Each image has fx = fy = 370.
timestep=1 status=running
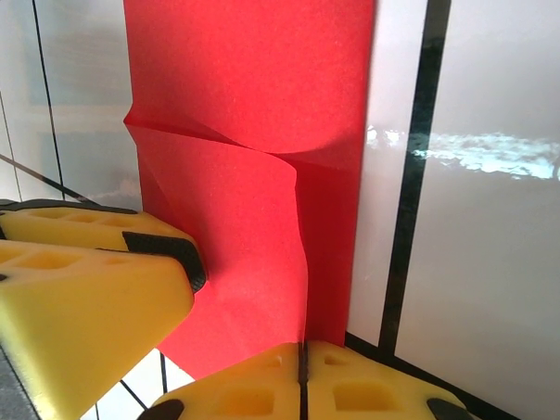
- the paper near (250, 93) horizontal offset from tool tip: left: 1.3 cm
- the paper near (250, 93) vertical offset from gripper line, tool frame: up: 6.2 cm
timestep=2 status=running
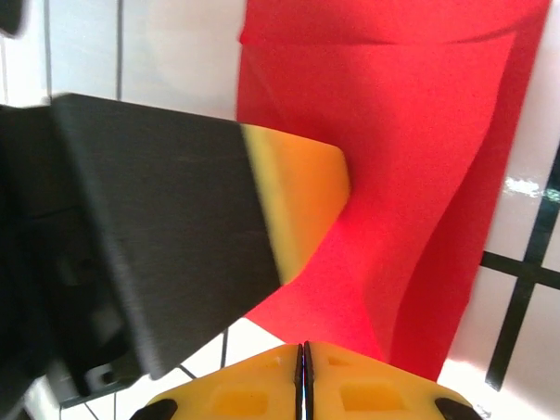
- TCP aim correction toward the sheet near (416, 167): right: 3.0 cm / up: 4.2 cm
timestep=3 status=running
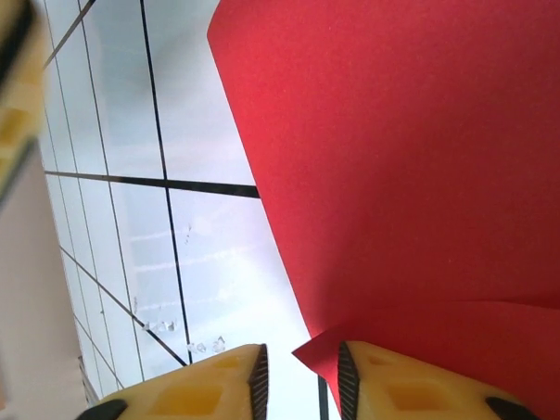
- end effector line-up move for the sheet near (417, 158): right: 2.2 cm / up: 5.2 cm
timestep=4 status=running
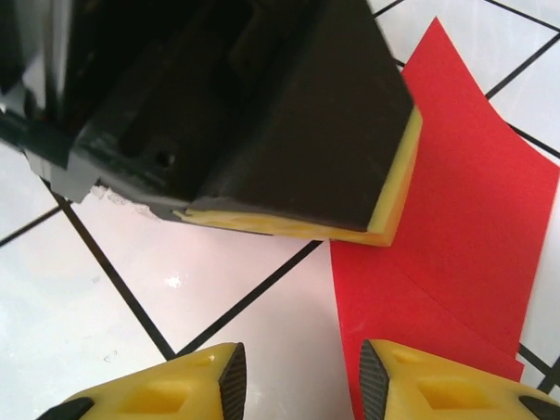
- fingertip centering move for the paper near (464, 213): right: 7.5 cm / up: 0.3 cm
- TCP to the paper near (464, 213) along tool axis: 8.5 cm
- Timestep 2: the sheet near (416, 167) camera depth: 9.9 cm
